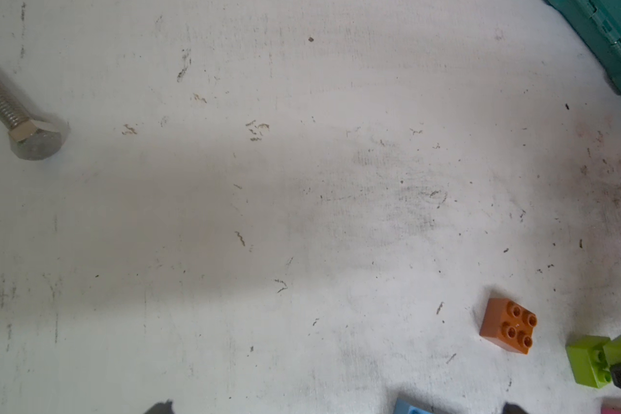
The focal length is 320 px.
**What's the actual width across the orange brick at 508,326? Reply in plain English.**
That'd be about 1.5 in.

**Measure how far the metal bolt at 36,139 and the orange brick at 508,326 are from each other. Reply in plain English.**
13.2 in or so.

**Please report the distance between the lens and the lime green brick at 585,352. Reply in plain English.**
The depth is 10.8 in.

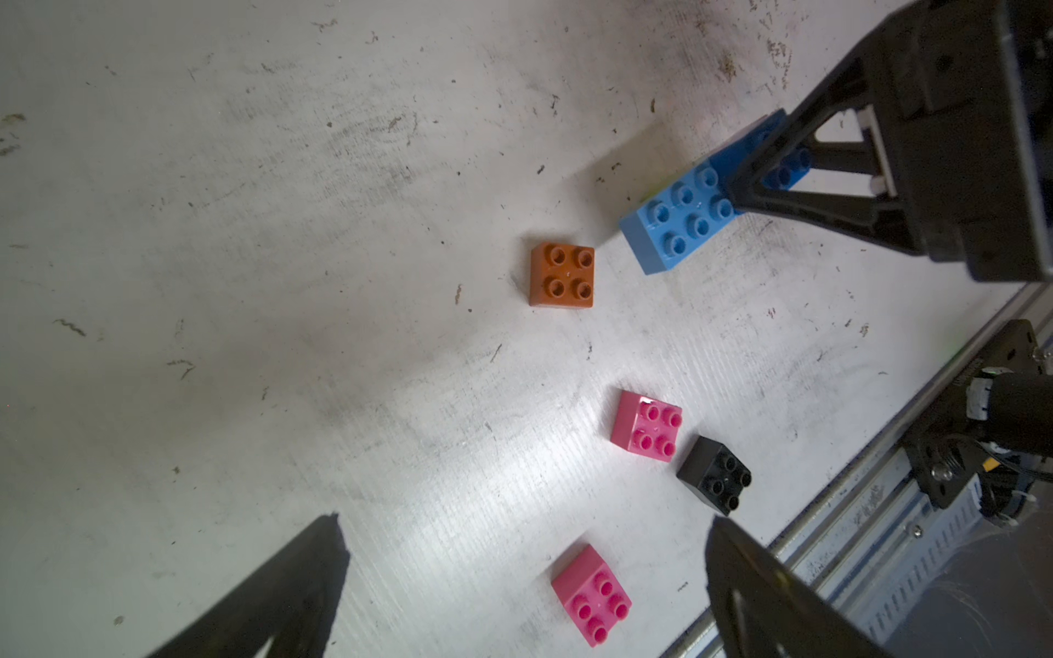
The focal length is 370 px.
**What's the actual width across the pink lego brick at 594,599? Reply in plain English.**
That'd be about 1.2 in.

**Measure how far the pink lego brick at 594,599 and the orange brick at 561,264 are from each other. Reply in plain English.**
6.8 in or so.

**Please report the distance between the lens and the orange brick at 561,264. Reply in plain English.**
The depth is 7.6 in.

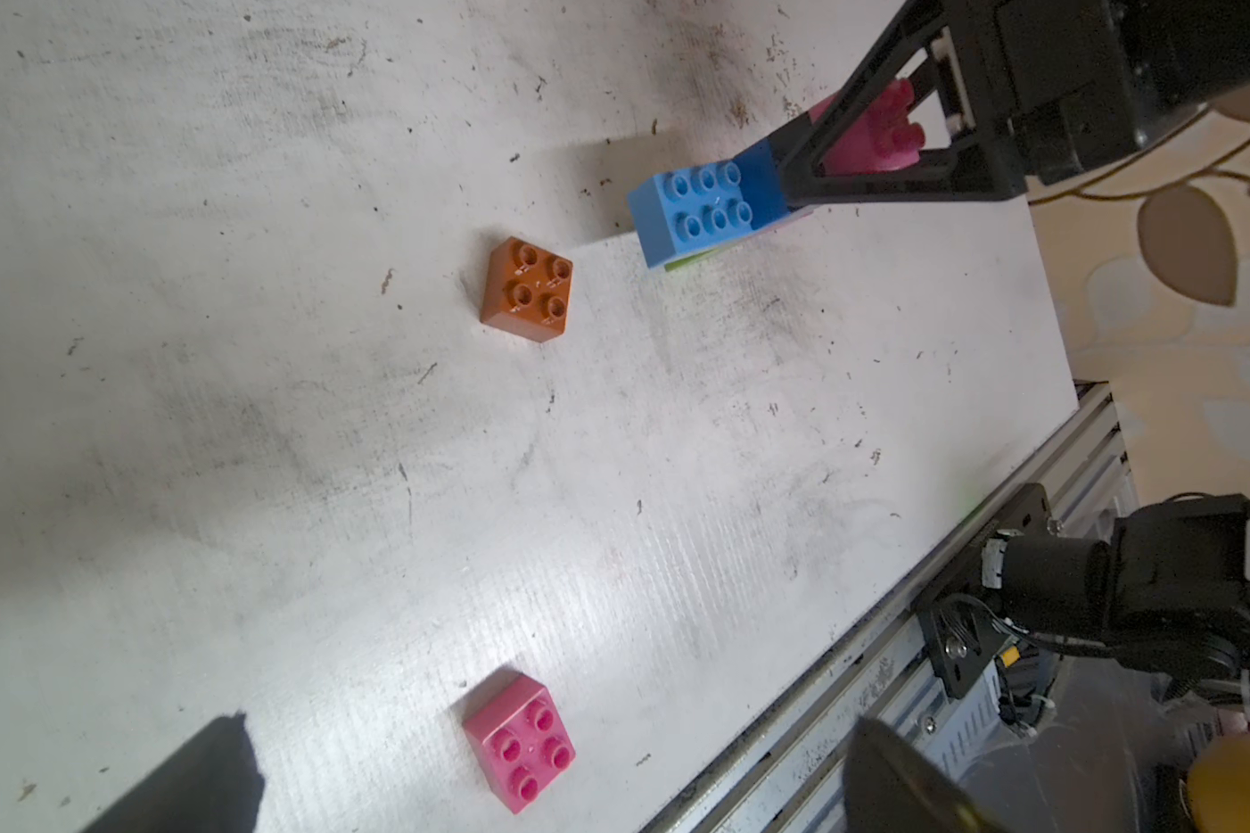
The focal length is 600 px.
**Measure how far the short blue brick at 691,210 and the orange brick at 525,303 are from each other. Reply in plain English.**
3.1 in or so.

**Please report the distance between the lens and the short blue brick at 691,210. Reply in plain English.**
The depth is 9.8 in.

